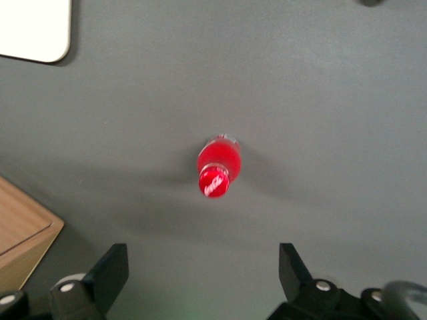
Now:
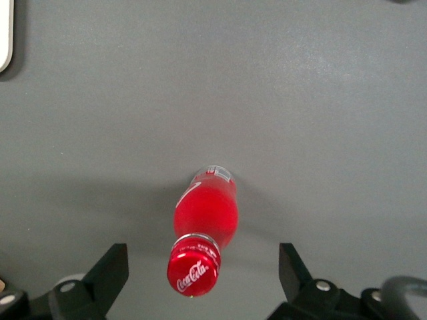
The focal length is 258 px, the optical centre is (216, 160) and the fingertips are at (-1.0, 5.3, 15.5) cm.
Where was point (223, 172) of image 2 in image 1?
[231, 137]
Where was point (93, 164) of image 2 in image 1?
[130, 131]
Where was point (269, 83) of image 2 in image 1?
[266, 69]
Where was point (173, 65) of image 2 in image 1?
[192, 54]
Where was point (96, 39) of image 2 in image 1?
[133, 33]
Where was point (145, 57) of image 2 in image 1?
[170, 48]
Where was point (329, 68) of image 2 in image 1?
[313, 57]
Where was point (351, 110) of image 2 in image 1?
[331, 91]
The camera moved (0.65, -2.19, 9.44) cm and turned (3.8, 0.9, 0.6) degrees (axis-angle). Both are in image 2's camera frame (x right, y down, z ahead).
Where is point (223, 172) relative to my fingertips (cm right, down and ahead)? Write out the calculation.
Match in image 1: (231, 137)
Lens distortion: small
With the camera's turn undone = (231, 137) rotated by (-3.8, -0.9, -0.6) degrees = (227, 154)
Shift in y = 154 - 172 = -18 px
Pixels from centre = 154 - 160 = -6 px
Depth = (focal length * move down - pixels from centre * move ahead) / shift = (258 * (-2.19) - (-6) * 9.44) / (-18) = (-565.02 - (-56.64)) / (-18) = -508.38 / (-18) = 28.2 cm
Right of the camera = (x - centre x) * depth / focal length = (223 - 216) * 28.2 / 258 = 0.8 cm
Down from the camera = (y - centre y) * depth / focal length = (172 - 160) * 28.2 / 258 = 1.3 cm
From the fingertips = (right, down, depth) - fingertips = (0.8, 1.3, 28.2) - (-1.0, 5.3, 15.5) = (1.8, -4.0, 12.7) cm
Is that point where the fingertips would close? no
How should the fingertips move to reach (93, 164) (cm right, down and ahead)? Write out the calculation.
Match in image 1: (130, 131)
Lens distortion: small
With the camera's turn undone = (130, 131) rotated by (-3.8, -0.9, -0.6) degrees = (126, 149)
Shift in x = 126 - 93 = 33 px
Pixels from centre = 126 - 216 = -90 px
Depth = (focal length * move right - pixels from centre * move ahead) / shift = (258 * 0.65 - (-90) * 9.44) / 33 = (167.7 - (-849.6)) / 33 = 1017.3 / 33 = 30.8 cm
Right of the camera = (x - centre x) * depth / focal length = (93 - 216) * 30.8 / 258 = -14.7 cm
Down from the camera = (y - centre y) * depth / focal length = (164 - 160) * 30.8 / 258 = 0.5 cm
From the fingertips = (right, down, depth) - fingertips = (-14.7, 0.5, 30.8) - (-1.0, 5.3, 15.5) = (-13.7, -4.8, 15.3) cm
Is that point where the fingertips would close? no
